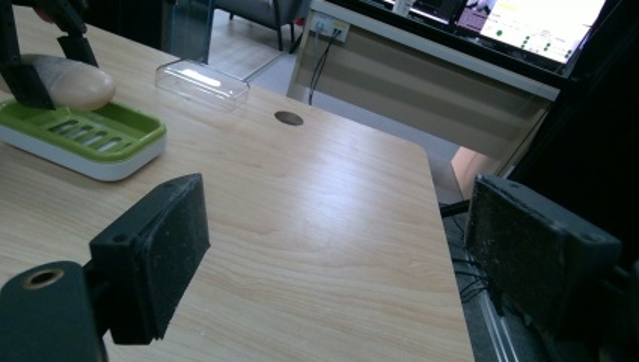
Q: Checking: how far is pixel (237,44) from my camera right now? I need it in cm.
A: 280.0 centimeters.
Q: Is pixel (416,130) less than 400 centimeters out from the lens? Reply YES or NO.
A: YES.
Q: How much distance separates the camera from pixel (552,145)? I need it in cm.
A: 112.1 centimeters.
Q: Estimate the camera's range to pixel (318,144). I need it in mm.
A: 497 millimeters.
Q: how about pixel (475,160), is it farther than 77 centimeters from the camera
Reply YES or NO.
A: YES.
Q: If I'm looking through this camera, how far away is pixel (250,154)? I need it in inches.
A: 16.6 inches.
